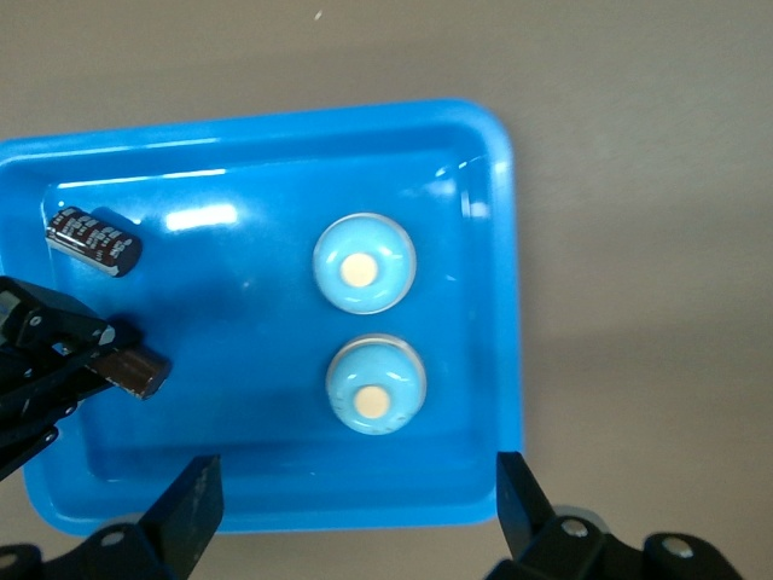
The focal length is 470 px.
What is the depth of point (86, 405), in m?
0.336
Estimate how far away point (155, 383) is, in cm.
31.2
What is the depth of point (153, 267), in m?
0.317
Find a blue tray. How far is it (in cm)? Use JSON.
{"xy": [230, 202], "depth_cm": 30.8}
